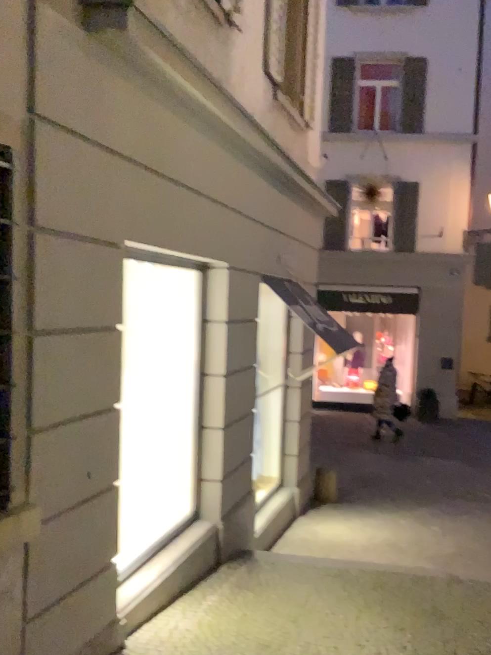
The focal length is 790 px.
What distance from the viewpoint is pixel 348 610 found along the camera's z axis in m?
4.86

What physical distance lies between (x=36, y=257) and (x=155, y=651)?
2170 millimetres

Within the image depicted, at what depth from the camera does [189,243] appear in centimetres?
479

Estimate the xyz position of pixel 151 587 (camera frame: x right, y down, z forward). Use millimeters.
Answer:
(-561, 1558, 4676)

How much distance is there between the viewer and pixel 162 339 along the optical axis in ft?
15.4

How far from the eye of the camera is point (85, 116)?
3462 mm

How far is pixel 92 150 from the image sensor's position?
355cm

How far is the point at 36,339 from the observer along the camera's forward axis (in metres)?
3.16

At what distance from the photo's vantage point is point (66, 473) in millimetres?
3447

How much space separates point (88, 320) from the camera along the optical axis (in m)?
3.59

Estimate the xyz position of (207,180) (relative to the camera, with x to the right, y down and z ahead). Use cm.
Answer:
(-24, -92, 502)

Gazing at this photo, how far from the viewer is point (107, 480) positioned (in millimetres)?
3832

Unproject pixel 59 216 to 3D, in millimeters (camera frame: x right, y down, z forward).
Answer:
(-752, -443, 3273)
